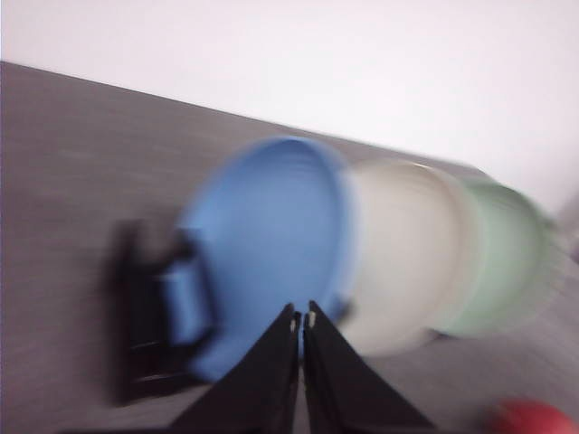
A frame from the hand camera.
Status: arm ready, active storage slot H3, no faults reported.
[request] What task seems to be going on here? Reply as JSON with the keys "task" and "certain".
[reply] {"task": "handling or sorting round dishes", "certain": false}
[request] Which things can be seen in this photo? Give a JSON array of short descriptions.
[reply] ["blue round dish", "white round dish", "pale green round dish", "black frame-like object", "red rounded object", "dark gripper tips", "dark grey surface"]
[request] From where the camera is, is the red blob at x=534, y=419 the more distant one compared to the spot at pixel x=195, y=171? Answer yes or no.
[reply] No.
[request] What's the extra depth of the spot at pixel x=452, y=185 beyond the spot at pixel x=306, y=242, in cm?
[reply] Approximately 6.3 cm.
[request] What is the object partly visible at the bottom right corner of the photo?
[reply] It is a blurry, rounded red object, too unclear to name for certain.
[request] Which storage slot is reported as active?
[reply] Slot H3
